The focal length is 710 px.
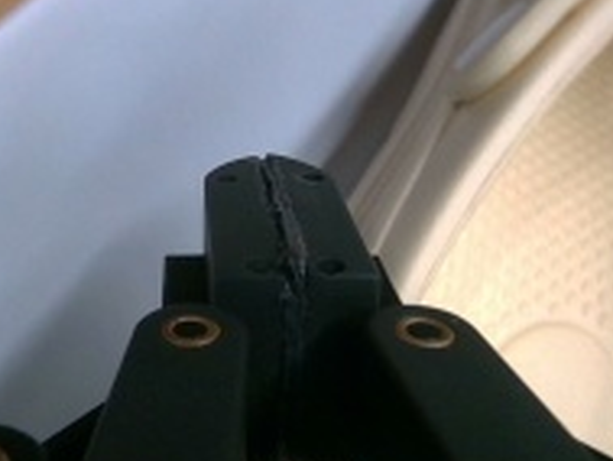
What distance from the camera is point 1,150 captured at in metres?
0.150

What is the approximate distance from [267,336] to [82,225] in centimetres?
8.1

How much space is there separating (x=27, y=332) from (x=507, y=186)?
12.0cm

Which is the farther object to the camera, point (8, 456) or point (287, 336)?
point (287, 336)

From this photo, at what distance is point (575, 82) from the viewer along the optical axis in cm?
20.1

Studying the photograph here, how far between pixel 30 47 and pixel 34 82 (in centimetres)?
1.0

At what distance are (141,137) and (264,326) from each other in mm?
92

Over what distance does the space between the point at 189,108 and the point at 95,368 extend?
65mm

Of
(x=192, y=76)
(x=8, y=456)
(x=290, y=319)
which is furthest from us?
(x=192, y=76)

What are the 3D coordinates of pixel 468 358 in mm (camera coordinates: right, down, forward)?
(15, 12, 72)

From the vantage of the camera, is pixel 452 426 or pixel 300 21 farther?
pixel 300 21

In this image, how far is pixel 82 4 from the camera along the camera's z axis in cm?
17.1

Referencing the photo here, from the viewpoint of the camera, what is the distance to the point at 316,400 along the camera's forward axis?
0.272 feet

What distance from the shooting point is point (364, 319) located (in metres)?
0.081

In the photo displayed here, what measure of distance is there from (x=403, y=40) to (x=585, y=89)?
0.168 ft

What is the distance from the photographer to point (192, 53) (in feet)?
0.569

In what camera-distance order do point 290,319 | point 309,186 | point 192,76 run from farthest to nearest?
point 192,76 > point 309,186 > point 290,319

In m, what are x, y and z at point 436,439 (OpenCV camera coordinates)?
(0.010, 0.017, 0.062)

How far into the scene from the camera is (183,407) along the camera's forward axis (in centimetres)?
6.2

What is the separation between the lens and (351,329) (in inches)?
3.23

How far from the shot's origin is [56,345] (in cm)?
13.8

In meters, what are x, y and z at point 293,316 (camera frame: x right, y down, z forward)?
(-0.002, 0.010, 0.081)

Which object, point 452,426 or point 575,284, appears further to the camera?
point 575,284
